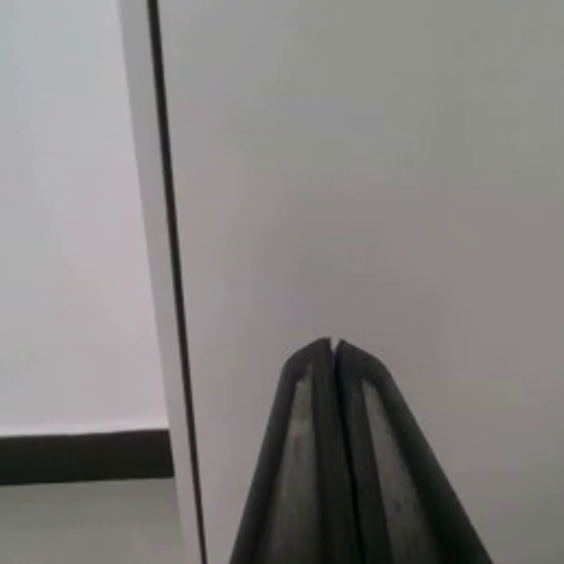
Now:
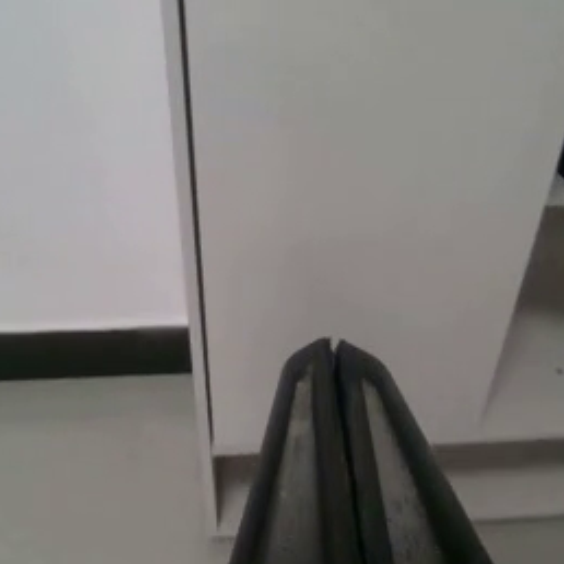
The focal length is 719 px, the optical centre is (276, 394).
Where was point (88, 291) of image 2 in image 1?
[62, 394]
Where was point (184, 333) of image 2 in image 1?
[176, 438]
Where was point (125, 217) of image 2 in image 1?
[103, 315]
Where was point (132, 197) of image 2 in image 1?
[111, 294]
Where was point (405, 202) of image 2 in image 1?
[466, 381]
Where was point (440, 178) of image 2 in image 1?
[517, 352]
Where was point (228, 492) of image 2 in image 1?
out of view
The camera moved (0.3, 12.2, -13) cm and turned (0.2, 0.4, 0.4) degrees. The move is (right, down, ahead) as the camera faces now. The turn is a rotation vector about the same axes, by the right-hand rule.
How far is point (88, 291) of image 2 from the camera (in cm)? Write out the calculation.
Match in image 1: (62, 394)
Lens distortion: small
With the camera's turn undone = (62, 394) rotated by (-0.2, -0.4, -0.4) degrees = (57, 398)
Shift in y = 398 - 291 = 107 px
Pixels from centre = 398 - 394 = 4 px
Depth = (focal length * move down - pixels from centre * move ahead) / shift = (719 * 12.2 - 4 * (-13)) / 107 = (8771.8 - (-52)) / 107 = 8823.8 / 107 = 82.5 cm
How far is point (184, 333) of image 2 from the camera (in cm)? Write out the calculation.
Match in image 1: (176, 438)
Lens distortion: small
With the camera's turn undone = (176, 438) rotated by (-0.2, -0.4, -0.4) degrees = (171, 441)
Shift in y = 441 - 333 = 108 px
Pixels from centre = 441 - 394 = 47 px
Depth = (focal length * move down - pixels from centre * move ahead) / shift = (719 * 12.2 - 47 * (-13)) / 108 = (8771.8 - (-611)) / 108 = 9382.8 / 108 = 86.9 cm
